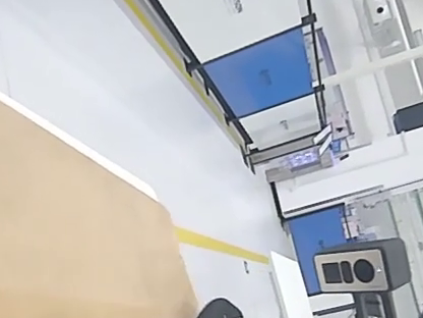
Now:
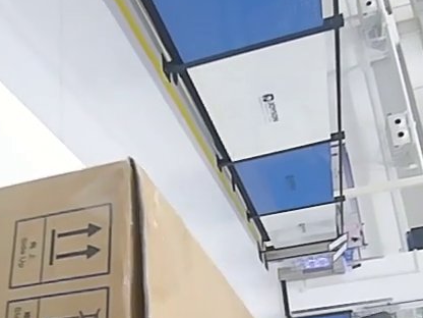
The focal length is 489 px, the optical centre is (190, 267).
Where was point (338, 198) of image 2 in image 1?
[317, 88]
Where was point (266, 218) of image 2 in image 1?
[246, 120]
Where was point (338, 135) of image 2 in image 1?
[309, 18]
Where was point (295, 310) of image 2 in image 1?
[287, 210]
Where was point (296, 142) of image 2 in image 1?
[266, 32]
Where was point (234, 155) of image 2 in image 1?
[202, 56]
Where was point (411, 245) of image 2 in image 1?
[398, 127]
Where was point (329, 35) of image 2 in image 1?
out of view
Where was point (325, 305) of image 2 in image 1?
[317, 200]
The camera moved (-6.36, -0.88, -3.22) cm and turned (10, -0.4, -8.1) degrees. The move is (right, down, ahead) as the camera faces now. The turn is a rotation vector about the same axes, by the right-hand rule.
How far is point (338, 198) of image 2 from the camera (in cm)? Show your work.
Same point in image 1: (317, 88)
Lens distortion: small
Corrected for the turn = (317, 88) rotated by (-10, 0.4, 8.1) degrees = (332, 198)
Disparity in x = 332 − 338 = -6 px, too small to triangulate
Estimated depth ≈ 521.4 cm
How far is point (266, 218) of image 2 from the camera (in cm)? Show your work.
Same point in image 1: (246, 120)
Lens distortion: small
Corrected for the turn = (246, 120) rotated by (-10, 0.4, 8.1) degrees = (261, 218)
Disparity in x = 261 − 266 = -5 px, too small to triangulate
Estimated depth ≈ 568.0 cm
